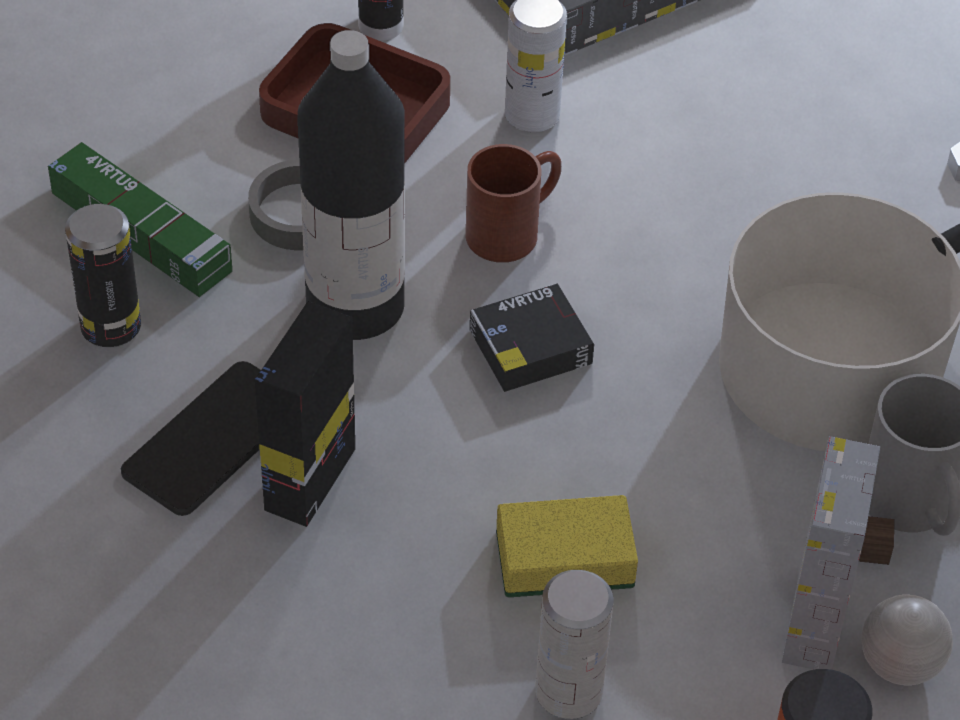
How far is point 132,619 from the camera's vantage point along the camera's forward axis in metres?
1.934

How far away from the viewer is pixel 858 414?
202.0 cm

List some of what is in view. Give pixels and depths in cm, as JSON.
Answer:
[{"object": "box", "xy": [531, 337], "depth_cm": 209.9}]

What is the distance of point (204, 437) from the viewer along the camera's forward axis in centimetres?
204.4

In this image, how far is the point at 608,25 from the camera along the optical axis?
2.376 m

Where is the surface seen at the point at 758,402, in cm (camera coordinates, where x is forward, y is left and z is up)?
(205.7, -23.7, -3.6)

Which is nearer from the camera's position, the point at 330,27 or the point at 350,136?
the point at 350,136

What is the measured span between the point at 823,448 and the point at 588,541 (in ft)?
0.798

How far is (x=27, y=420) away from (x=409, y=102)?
0.507 m

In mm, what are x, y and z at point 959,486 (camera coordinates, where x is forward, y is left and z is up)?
(1928, -382, -101)

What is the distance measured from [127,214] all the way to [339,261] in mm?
233

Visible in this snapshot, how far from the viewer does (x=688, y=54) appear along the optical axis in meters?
2.378

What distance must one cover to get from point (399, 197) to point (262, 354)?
200 millimetres

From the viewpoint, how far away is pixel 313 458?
1.950 meters

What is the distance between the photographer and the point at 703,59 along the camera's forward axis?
237.4 cm

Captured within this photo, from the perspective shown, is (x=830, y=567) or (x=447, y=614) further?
(x=447, y=614)

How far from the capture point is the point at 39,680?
1895 mm

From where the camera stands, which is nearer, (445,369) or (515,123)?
(445,369)
